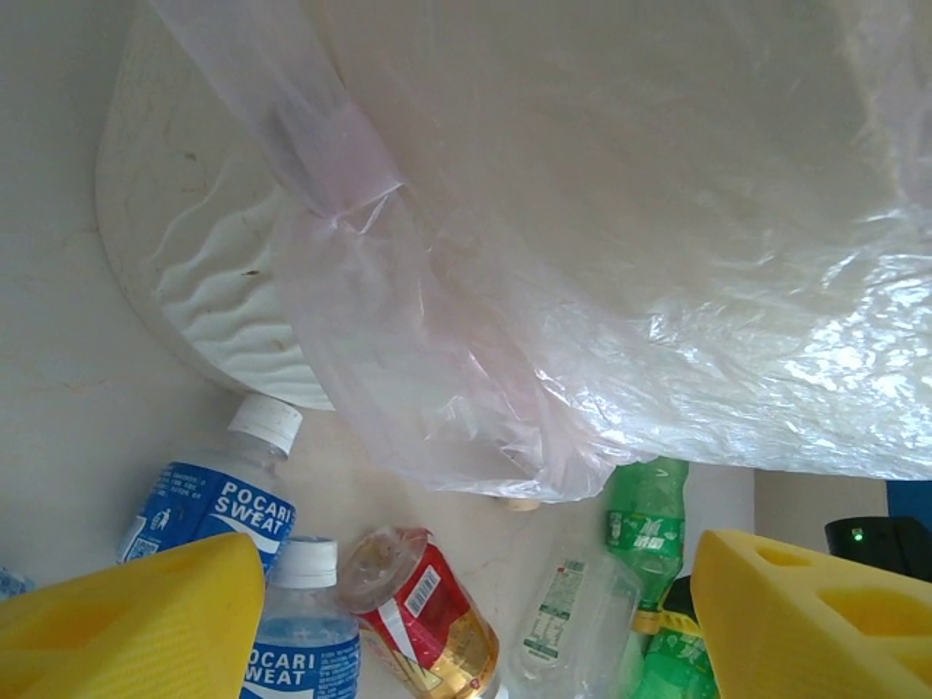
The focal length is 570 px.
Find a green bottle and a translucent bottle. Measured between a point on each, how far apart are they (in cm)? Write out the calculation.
Green bottle: at (645, 530), depth ≈ 47.0 cm
Translucent bottle: at (306, 651), depth ≈ 25.2 cm
Gap in the image plane ≈ 21.9 cm
Depth gap = 47.0 − 25.2 = 21.8 cm
Distance = √(gap in the image plane² + depth gap²) = √(21.9² + 21.8²) = 30.9 cm
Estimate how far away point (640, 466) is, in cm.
48.8
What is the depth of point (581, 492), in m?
0.144
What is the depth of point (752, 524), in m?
0.697
